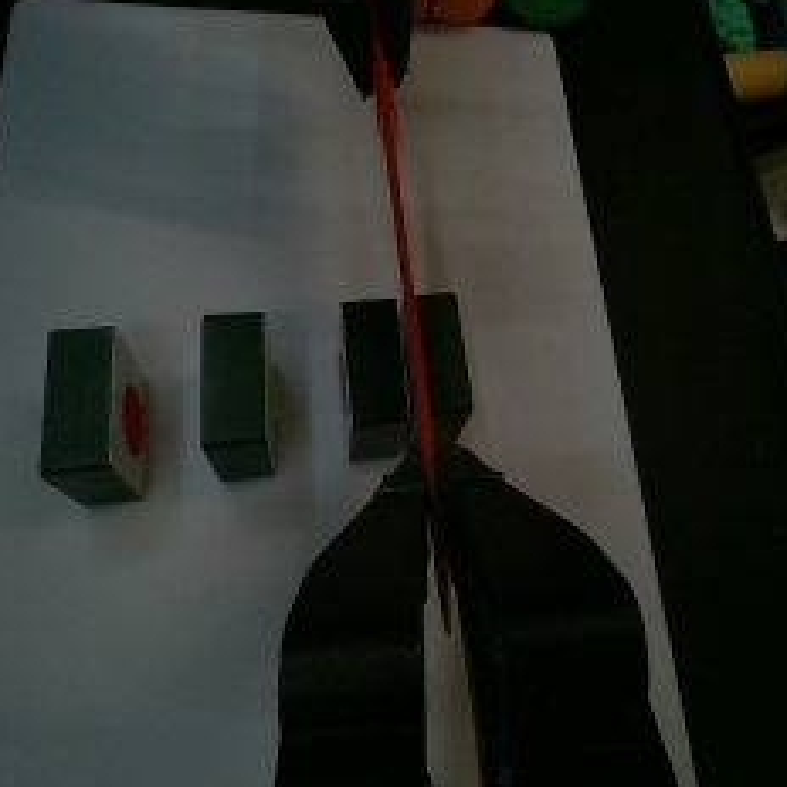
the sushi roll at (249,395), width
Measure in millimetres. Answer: Looks like 19 mm.
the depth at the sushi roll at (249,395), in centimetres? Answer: 16.4 cm, roughly.
